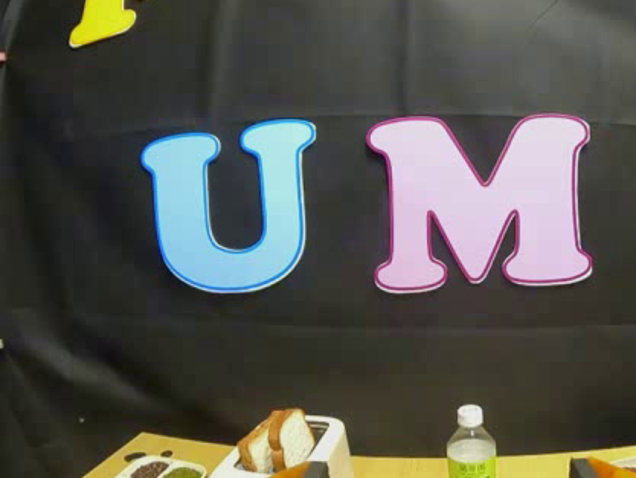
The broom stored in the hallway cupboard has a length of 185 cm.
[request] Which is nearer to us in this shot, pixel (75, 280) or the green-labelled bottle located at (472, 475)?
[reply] The green-labelled bottle located at (472, 475) is the nearer one.
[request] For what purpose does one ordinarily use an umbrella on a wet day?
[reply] One ordinarily uses an umbrella to keep dry in the rain.
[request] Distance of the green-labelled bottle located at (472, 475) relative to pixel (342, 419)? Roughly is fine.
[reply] Approximately 0.37 m.
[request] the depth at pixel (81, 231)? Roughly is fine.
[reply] Depth: 0.95 m.
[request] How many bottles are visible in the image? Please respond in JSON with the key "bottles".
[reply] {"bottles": 1}
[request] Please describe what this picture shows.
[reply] The picture shows large colourful letters, including a blue U and a pink M, on a black backdrop above a table holding bread in a white toaster, a bottle with a green label and a white dish.
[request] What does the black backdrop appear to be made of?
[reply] The black backdrop appears to be made of fabric.
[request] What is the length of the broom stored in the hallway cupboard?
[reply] The broom is 185 cm long.
